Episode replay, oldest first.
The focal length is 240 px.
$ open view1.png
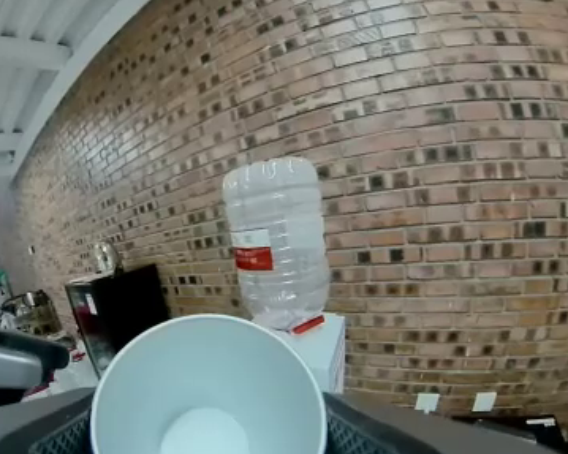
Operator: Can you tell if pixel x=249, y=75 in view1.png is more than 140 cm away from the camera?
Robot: no
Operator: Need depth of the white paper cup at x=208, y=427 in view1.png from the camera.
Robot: 7.6 cm
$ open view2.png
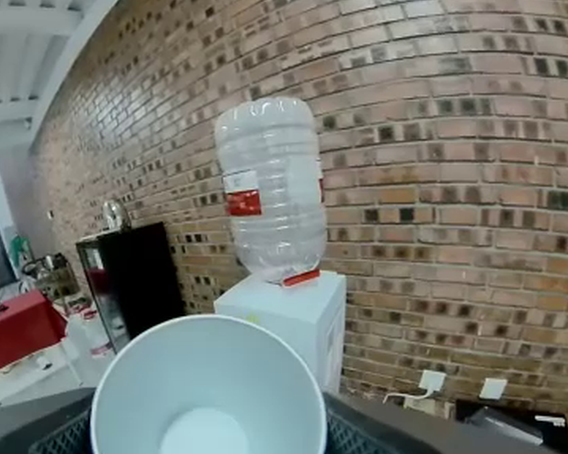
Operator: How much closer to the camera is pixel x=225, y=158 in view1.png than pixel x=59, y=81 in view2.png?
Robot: 46.7 cm
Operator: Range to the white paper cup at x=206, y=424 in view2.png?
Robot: 7.7 cm
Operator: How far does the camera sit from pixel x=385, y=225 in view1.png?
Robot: 82.7 cm
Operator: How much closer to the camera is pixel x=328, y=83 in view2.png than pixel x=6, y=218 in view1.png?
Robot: 151.0 cm
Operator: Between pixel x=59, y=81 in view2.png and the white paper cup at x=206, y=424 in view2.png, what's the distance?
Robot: 272.7 cm
